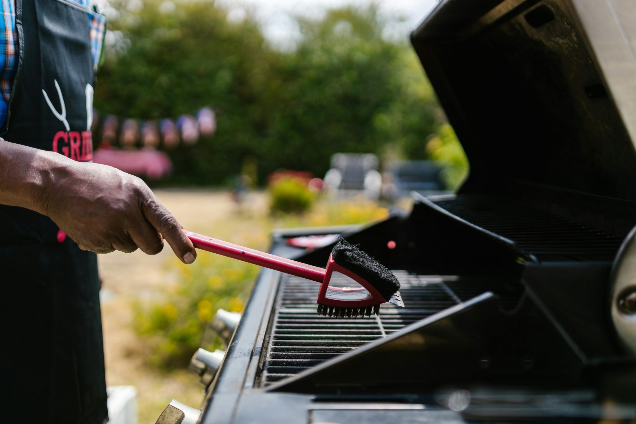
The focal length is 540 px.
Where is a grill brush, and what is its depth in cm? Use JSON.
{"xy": [328, 293], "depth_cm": 76.4}
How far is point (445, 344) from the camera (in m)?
0.633
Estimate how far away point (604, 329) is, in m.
0.623
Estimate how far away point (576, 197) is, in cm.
87.0
